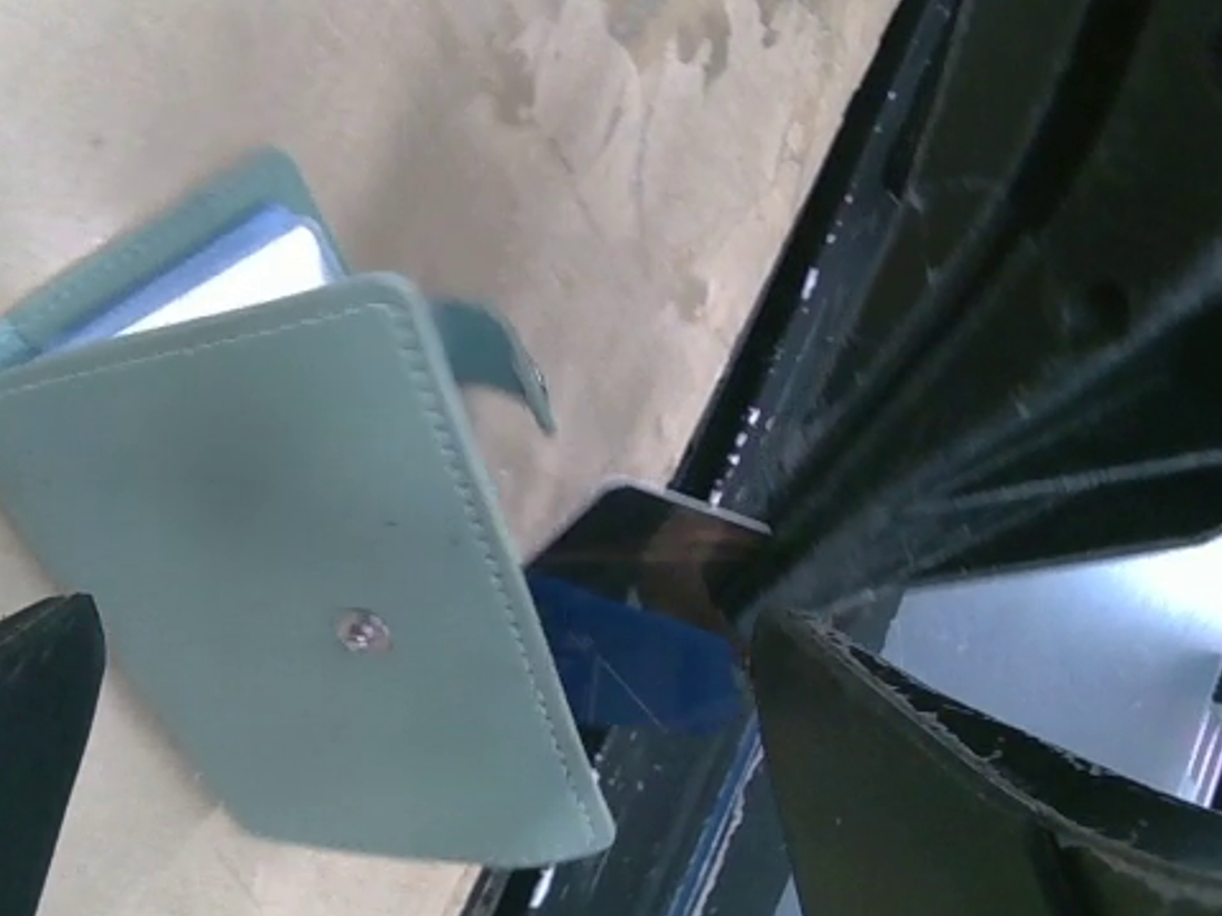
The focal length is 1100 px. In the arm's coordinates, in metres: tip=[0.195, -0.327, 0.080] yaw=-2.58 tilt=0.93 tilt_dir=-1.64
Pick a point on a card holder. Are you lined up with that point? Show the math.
Card holder: pixel (228, 458)
Where the gripper would land if it went straight down: (366, 605)
Gap right in the image: about -0.016 m
Gap up in the image: about 0.022 m
Image right, in the arm's axes = (cos(yaw), sin(yaw)) = (cos(-2.58), sin(-2.58)) = (-0.846, -0.533)
Image up, in the arm's axes = (-sin(yaw), cos(yaw)) = (0.533, -0.846)
Move = gap right * image right + gap up * image up = -0.016 * (-0.846, -0.533) + 0.022 * (0.533, -0.846) = (0.025, -0.010) m
New position = tip + move = (0.195, -0.327) + (0.025, -0.010) = (0.220, -0.337) m
Distance to move = sqrt(0.025^2 + (-0.010)^2) = 0.027 m
Lined up (within 0.02 m)? 0.027 >= 0.02, so no
